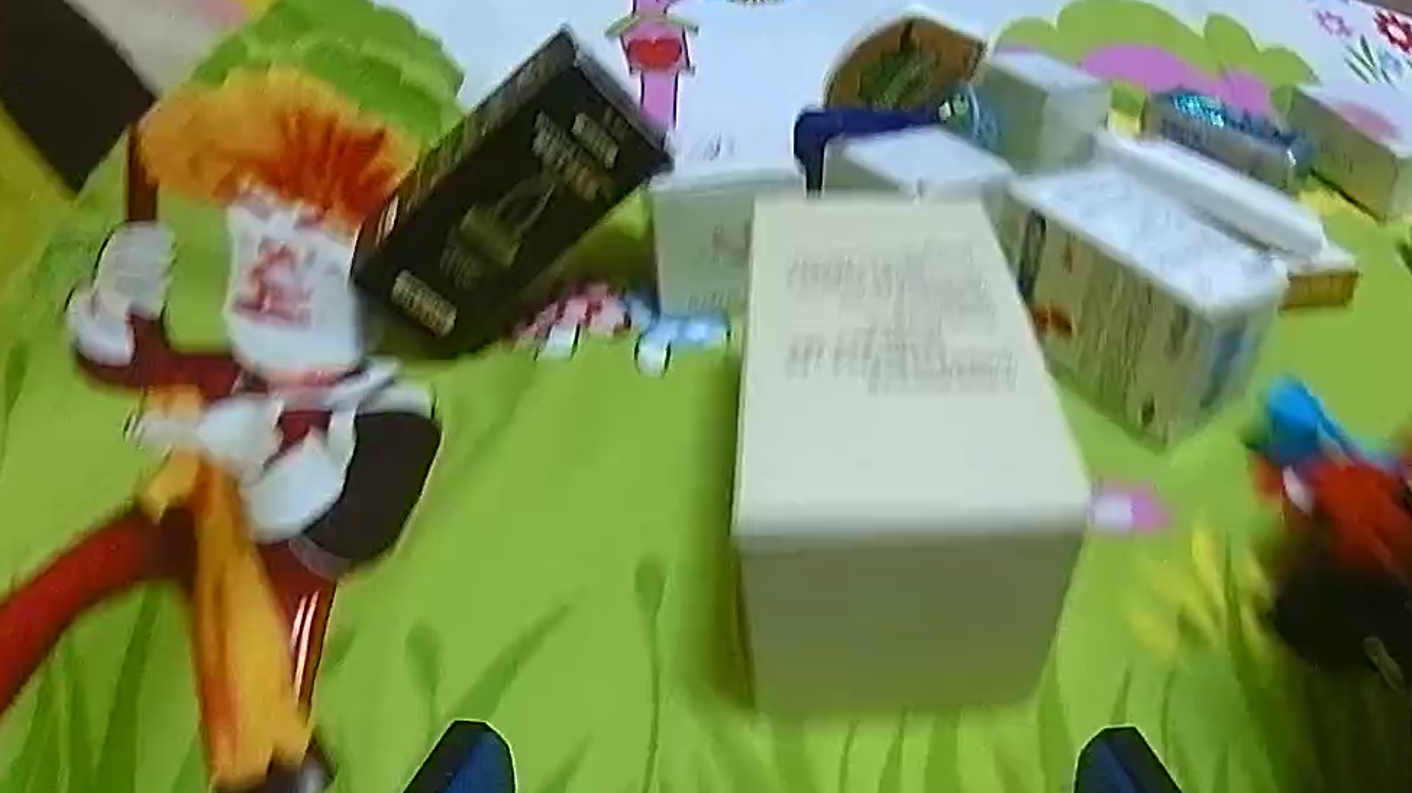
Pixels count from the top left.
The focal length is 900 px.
i wonder if the plain white carton at <905, 482> is wider than 10 cm
Yes or no?
no
Which is further into the scene, the black box or the plain white carton at <905, 482>?
black box
